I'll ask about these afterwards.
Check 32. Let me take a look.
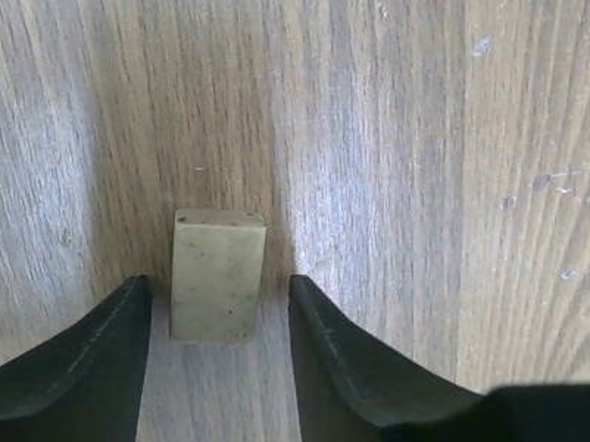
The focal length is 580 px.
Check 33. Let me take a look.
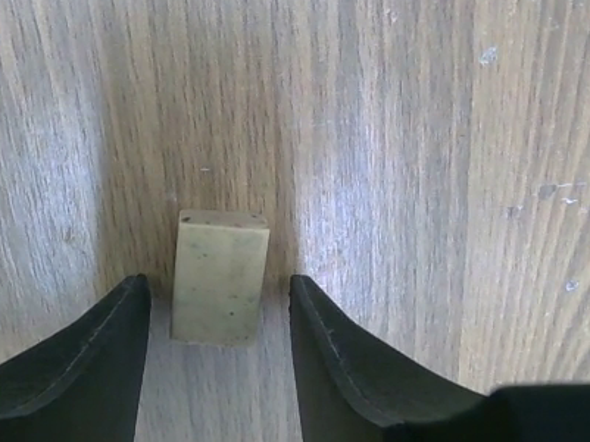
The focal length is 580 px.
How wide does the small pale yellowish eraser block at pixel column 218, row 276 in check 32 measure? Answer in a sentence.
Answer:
The small pale yellowish eraser block at pixel column 218, row 276 in check 32 has a width of 21 mm.
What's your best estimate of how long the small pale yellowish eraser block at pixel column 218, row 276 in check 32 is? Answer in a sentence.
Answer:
In real life, the small pale yellowish eraser block at pixel column 218, row 276 in check 32 is about 33 mm long.
